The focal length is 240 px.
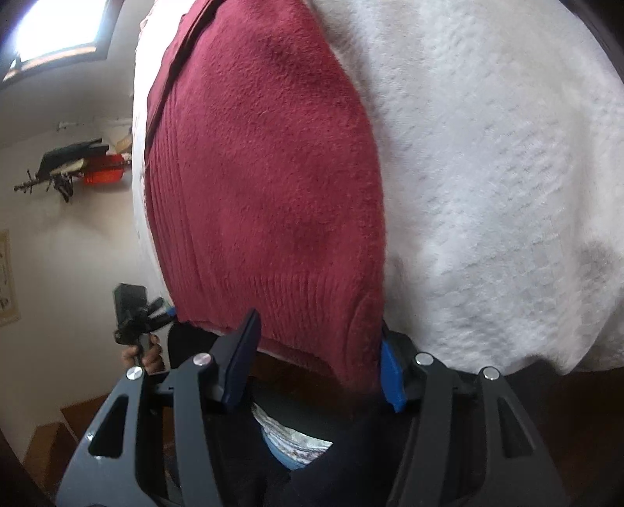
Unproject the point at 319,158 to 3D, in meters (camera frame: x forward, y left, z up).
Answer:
(0.113, -0.003, 0.049)

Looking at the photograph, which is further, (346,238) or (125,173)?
(125,173)

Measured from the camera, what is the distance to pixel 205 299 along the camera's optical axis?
0.293 meters

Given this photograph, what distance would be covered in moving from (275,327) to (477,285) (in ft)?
0.471

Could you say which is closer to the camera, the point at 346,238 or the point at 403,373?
the point at 403,373

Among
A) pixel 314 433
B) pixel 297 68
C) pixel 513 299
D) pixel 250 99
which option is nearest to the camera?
pixel 513 299

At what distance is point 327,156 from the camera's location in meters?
0.110

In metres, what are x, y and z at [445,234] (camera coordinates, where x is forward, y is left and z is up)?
(0.085, -0.053, 0.009)

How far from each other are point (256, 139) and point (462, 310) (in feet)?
0.498

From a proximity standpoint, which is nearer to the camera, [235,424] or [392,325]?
[392,325]

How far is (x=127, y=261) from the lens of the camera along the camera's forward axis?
1876 millimetres

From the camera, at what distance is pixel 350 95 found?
0.304ft

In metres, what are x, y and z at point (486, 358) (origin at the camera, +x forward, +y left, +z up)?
(0.074, -0.072, -0.042)

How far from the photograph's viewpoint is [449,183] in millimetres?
80

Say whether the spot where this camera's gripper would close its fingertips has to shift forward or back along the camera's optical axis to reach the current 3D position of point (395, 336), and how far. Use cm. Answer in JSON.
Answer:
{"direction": "back", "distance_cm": 3.1}

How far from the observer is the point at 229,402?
66mm

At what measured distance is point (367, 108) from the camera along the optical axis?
0.304ft

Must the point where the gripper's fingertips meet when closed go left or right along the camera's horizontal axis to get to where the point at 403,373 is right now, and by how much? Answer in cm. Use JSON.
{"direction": "right", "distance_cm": 3.1}

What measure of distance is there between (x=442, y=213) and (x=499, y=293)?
0.130 feet

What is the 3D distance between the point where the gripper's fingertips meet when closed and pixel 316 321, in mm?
14

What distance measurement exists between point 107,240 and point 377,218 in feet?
8.661

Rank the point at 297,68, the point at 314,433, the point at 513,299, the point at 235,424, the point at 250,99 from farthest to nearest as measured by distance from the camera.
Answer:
1. the point at 235,424
2. the point at 314,433
3. the point at 250,99
4. the point at 297,68
5. the point at 513,299

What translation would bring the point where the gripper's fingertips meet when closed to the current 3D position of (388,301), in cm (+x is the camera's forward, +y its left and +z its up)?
(-2.1, -3.4, 1.6)

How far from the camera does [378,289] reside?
0.107 metres

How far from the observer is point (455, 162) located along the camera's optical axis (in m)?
0.076

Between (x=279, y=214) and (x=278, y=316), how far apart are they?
2.91 inches

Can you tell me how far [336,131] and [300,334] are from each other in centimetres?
12.6
